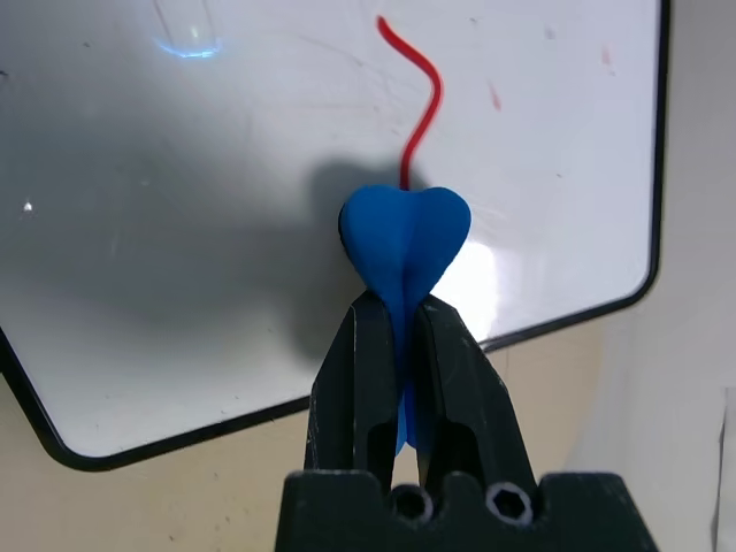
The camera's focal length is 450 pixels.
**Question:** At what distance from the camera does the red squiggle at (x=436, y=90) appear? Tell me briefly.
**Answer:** Roughly 13.6 centimetres from the viewpoint.

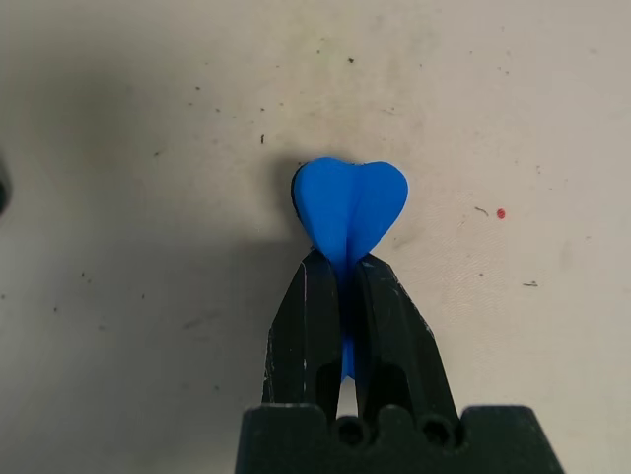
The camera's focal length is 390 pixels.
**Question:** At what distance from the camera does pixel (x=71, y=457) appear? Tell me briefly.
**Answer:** Roughly 13.6 centimetres from the viewpoint.

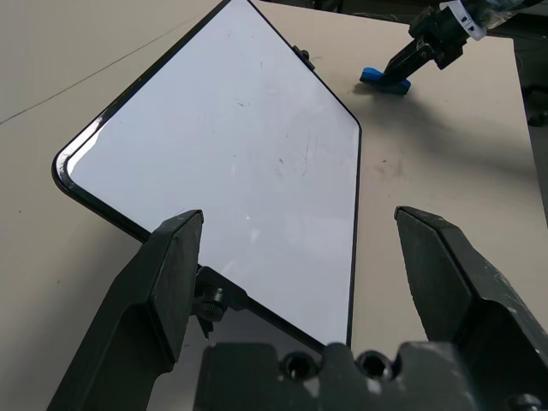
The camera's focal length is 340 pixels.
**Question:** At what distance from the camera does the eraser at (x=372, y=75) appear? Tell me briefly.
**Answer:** Roughly 32.3 centimetres from the viewpoint.

